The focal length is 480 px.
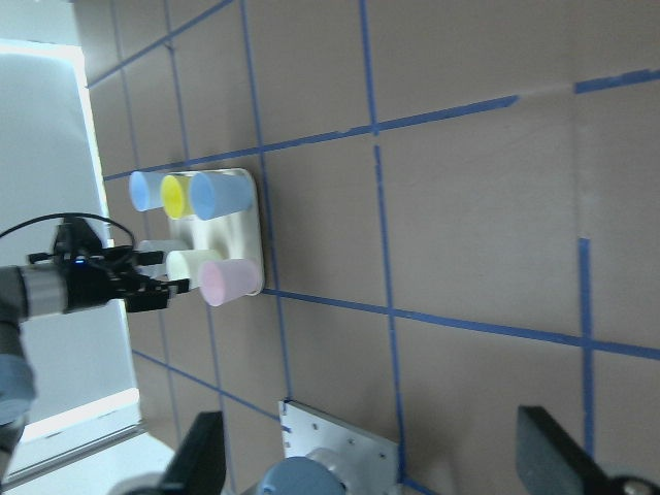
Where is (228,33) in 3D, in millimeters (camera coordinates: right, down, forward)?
(-163, -336, 753)

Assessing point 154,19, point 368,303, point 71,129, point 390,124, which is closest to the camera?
point 390,124

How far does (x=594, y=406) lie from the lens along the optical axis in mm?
441

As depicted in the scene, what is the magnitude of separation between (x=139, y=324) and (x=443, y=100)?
3.179 ft

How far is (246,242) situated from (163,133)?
0.352 metres

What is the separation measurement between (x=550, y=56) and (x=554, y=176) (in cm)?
10.6

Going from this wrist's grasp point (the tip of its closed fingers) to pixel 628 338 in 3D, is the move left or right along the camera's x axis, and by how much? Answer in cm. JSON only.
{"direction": "right", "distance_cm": 24.4}

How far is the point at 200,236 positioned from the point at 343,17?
0.464 m

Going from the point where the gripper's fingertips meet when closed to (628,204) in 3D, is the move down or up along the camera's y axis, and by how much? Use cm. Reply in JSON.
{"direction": "up", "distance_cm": 9.3}

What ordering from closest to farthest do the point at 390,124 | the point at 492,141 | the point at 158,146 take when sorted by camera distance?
the point at 492,141, the point at 390,124, the point at 158,146

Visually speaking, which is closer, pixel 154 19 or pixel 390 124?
pixel 390 124

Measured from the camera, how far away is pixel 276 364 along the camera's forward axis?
0.816 m

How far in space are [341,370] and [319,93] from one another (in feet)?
1.285

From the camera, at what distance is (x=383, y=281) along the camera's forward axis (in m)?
0.617

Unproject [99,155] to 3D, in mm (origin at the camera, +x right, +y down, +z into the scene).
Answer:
(-599, -238, 1234)

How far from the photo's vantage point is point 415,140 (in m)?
0.545

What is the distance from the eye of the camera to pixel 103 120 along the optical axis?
1172mm

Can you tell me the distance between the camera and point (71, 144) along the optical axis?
123.7cm

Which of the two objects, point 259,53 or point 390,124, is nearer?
point 390,124

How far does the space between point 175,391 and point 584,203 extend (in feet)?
3.151

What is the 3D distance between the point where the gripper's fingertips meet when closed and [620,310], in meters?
0.348

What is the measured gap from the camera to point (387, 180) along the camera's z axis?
22.95 inches

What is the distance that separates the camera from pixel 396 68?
1.784ft

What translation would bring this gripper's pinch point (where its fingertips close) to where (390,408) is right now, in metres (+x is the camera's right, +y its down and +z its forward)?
(0.066, 0.159, 0.484)

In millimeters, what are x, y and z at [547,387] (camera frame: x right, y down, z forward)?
(213, 139, 475)

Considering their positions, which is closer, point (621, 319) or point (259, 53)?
point (621, 319)

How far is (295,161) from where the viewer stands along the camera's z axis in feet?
2.277
